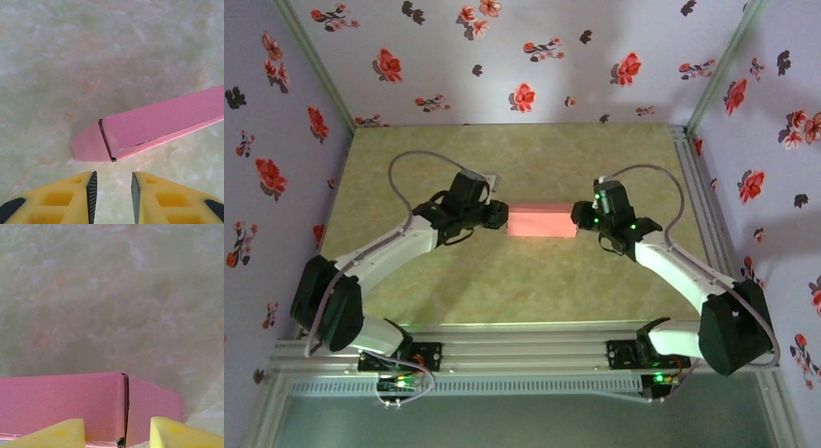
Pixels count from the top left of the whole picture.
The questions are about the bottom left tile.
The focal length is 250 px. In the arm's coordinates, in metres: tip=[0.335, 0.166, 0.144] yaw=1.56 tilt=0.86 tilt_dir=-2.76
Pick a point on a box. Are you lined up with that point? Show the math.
Box: at (34, 402)
Where the gripper would land if it went straight down: (118, 430)
Error right in the image ≈ -0.039 m
Error up in the image ≈ 0.012 m
Image right, in the arm's axes = (cos(yaw), sin(yaw)) = (cos(1.56), sin(1.56)) = (0.011, 1.000)
Image up, in the arm's axes = (-sin(yaw), cos(yaw)) = (-1.000, 0.011)
Move = error right * image right + error up * image up = -0.039 * (0.011, 1.000) + 0.012 * (-1.000, 0.011) = (-0.012, -0.039) m
Target = tip + move = (0.335, 0.166) + (-0.012, -0.039) = (0.323, 0.127) m
Length of the move = sqrt((-0.012)^2 + (-0.039)^2) = 0.041 m
Lined up (within 0.02 m)? 0.041 >= 0.02, so no
